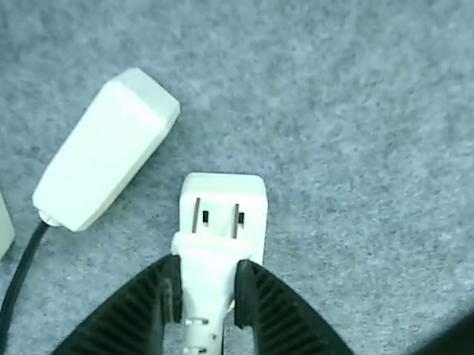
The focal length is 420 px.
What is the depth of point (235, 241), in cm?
13.5
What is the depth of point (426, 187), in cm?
15.6
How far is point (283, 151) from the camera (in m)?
0.150
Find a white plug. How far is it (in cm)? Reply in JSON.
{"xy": [205, 303], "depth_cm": 13.0}
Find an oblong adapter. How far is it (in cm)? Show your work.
Position in the image: (105, 150)
Edges: (72, 131), (135, 175)
Size in the image = √((135 − 72)² + (175 − 131)²) = 77 px
Actual size ≈ 2.1 cm
Depth = focal length × actual size ÷ size in the image = 420 × 2.1 ÷ 77 = 11.5 cm
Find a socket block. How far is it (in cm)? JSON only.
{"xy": [223, 195], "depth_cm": 14.1}
